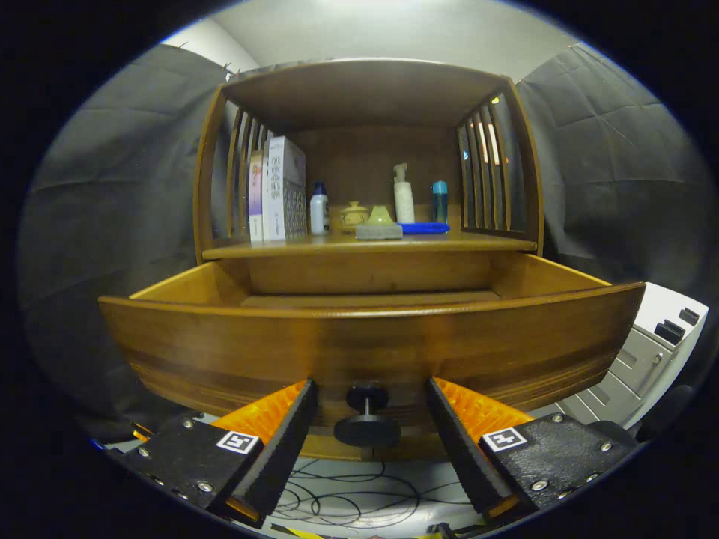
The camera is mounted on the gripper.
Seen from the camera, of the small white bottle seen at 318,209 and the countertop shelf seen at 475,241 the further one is the small white bottle.
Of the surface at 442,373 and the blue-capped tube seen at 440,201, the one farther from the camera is the blue-capped tube seen at 440,201.
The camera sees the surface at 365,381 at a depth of 5.4 inches.
